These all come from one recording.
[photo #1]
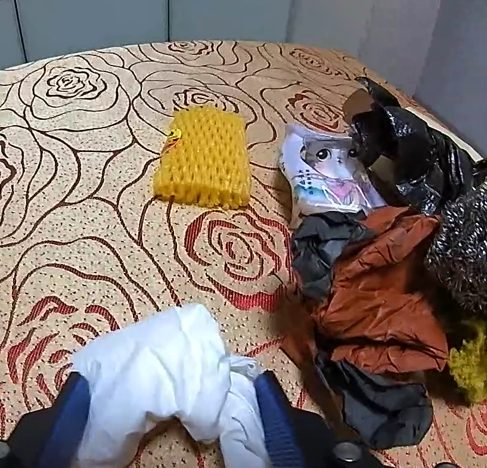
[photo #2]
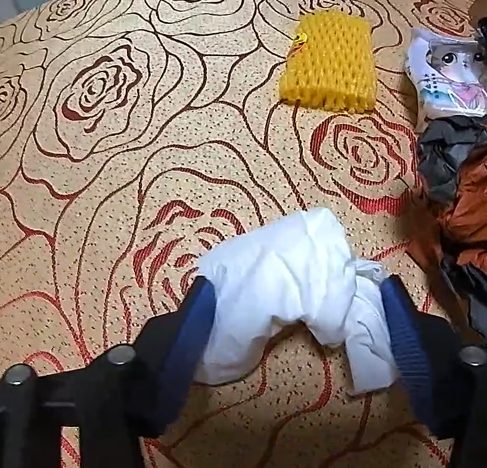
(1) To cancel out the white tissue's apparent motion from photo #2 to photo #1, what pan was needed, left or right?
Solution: Left
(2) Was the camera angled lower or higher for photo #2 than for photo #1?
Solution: Lower
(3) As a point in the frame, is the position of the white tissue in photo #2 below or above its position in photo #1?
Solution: Above
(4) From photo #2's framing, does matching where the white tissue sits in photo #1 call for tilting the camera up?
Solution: Yes
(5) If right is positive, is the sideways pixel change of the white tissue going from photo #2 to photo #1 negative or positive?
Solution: Negative
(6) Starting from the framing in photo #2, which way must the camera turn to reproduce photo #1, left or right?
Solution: Right
